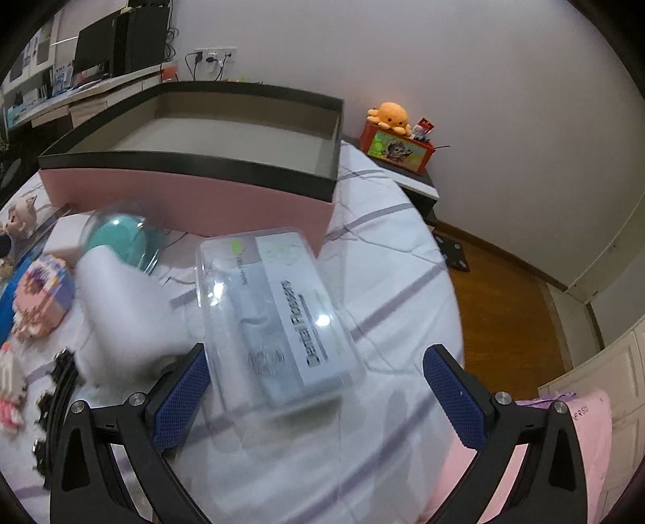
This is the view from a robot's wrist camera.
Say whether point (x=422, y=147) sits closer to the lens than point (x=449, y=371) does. No.
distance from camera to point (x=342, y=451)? About 9.5 cm.
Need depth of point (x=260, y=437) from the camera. About 9.2 cm.
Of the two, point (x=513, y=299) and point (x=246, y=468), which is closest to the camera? Point (x=246, y=468).
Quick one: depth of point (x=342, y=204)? About 20.4 cm.
